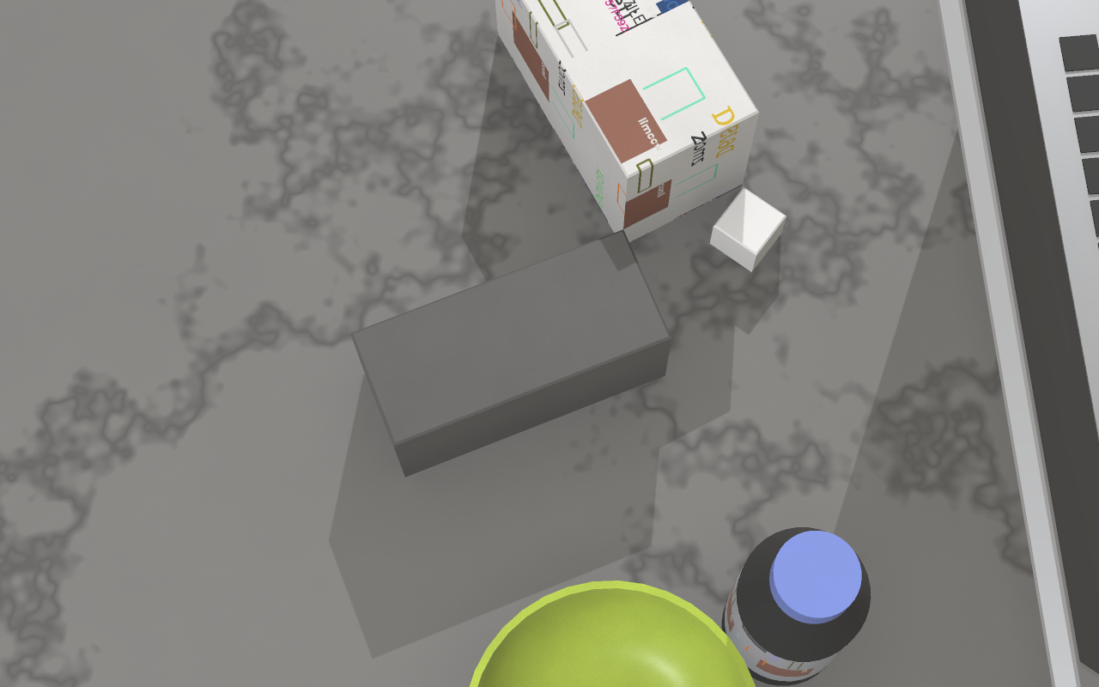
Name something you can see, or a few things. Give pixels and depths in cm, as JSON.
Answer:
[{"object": "block", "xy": [747, 229], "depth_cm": 77.0}]

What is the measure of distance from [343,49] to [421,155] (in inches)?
2.44

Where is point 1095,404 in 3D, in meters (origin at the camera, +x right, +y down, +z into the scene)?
(0.222, 0.025, 0.756)

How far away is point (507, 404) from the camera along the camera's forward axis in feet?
2.360

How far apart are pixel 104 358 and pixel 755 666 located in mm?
297

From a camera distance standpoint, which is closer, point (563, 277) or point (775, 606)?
point (775, 606)

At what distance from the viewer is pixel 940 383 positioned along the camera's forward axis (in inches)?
30.38

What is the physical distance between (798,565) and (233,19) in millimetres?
367

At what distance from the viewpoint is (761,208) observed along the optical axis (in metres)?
0.772

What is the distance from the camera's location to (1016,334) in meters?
0.573

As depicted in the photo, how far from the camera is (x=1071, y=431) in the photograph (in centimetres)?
65.5

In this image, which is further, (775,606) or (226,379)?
(226,379)

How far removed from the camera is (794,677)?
2.326ft

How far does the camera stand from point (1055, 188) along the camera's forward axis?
0.784 metres

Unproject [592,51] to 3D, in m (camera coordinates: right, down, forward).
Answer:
(0.017, -0.115, 0.735)

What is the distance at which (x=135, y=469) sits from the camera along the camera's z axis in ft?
2.505

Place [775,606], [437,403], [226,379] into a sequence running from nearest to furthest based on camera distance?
[775,606] → [437,403] → [226,379]

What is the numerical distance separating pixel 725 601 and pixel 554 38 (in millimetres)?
234
